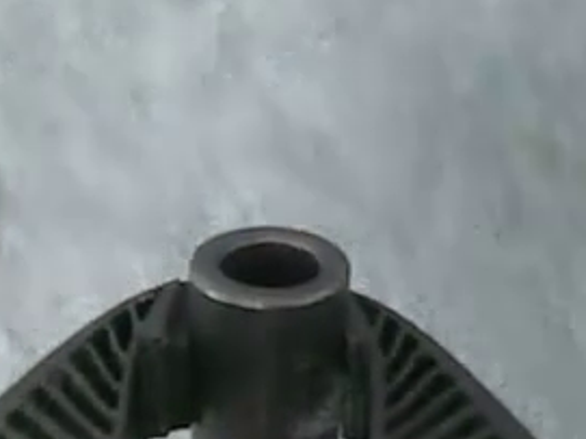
the point at (318, 33) distance from lens: 9.7in
depth reading for the point at (539, 50): 9.0in
dist the point at (576, 364) to the point at (318, 33): 4.0in
foreground pick, the point at (576, 364) vs the point at (120, 29): the point at (576, 364)
